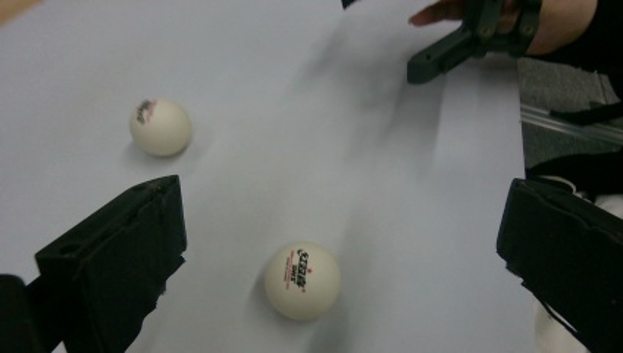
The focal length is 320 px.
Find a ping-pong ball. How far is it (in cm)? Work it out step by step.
Pixel: (301, 280)
Opposite edges: (276, 254), (330, 308)
Span in pixels = sqrt((330 - 276)^2 + (308 - 254)^2) = 76 px
Real span: about 3.7 cm
Depth = focal length * real span / span in pixels = 320 * 3.7 / 76 = 15.6 cm
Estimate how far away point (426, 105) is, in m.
0.278
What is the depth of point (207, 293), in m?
0.181
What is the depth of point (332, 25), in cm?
34.1
